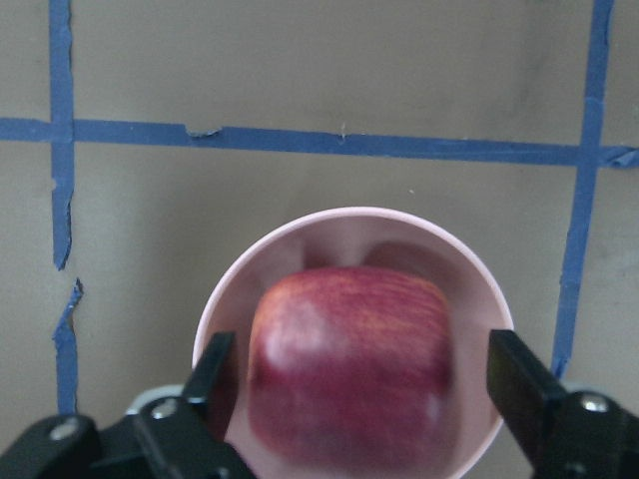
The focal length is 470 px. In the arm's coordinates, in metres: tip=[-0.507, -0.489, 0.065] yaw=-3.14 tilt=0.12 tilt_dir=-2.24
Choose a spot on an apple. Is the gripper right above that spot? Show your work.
Apple: pixel (349, 348)
Where the gripper would land: (357, 340)
Offset right in the picture ≈ -0.002 m
Offset up in the picture ≈ -0.003 m
Picture right, in the arm's axes = (cos(yaw), sin(yaw)) = (cos(-3.14), sin(-3.14)) = (-1.000, -0.002)
Picture up, in the arm's axes = (-sin(yaw), cos(yaw)) = (0.002, -1.000)
Move = offset right * picture right + offset up * picture up = -0.002 * (-1.000, -0.002) + (-0.003) * (0.002, -1.000) = (0.002, 0.003) m
New position = tip + move = (-0.507, -0.489) + (0.002, 0.003) = (-0.505, -0.486) m
Distance to move = sqrt(0.002^2 + 0.003^2) = 0.004 m
Lined up (within 0.02 m)? 0.004 < 0.02, so yes
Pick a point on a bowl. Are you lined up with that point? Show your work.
Bowl: pixel (353, 235)
Where the gripper would land: (357, 340)
Offset right in the picture ≈ 0.005 m
Offset up in the picture ≈ 0.034 m
Picture right, in the arm's axes = (cos(yaw), sin(yaw)) = (cos(-3.14), sin(-3.14)) = (-1.000, -0.002)
Picture up, in the arm's axes = (-sin(yaw), cos(yaw)) = (0.002, -1.000)
Move = offset right * picture right + offset up * picture up = 0.005 * (-1.000, -0.002) + 0.034 * (0.002, -1.000) = (-0.005, -0.034) m
New position = tip + move = (-0.507, -0.489) + (-0.005, -0.034) = (-0.512, -0.523) m
Distance to move = sqrt((-0.005)^2 + (-0.034)^2) = 0.034 m
Lined up (within 0.02 m)? 0.034 >= 0.02, so no
